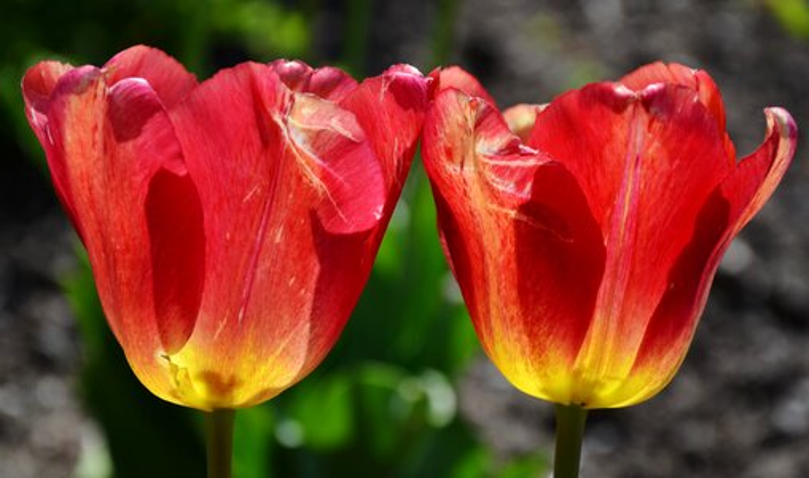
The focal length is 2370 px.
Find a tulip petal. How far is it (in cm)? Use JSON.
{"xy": [269, 230], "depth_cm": 40.9}
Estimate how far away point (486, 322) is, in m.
0.426
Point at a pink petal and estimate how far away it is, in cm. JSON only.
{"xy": [634, 198], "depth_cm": 41.2}
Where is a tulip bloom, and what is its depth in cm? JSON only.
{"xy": [226, 209], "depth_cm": 41.0}
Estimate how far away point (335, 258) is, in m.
0.409
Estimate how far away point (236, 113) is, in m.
0.410
